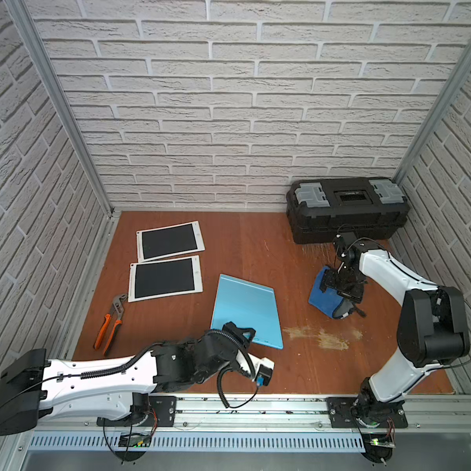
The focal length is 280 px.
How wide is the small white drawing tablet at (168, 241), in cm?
16.2
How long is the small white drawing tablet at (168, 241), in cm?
25.6
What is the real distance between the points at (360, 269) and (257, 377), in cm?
34.4
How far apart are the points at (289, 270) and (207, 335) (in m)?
0.56
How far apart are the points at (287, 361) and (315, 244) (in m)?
0.47
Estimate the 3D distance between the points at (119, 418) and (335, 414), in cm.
54.0
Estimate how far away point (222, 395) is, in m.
0.58
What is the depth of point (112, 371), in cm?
48.8
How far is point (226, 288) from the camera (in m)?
0.94
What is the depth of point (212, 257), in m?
1.08
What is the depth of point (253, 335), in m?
0.72
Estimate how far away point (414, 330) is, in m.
0.48
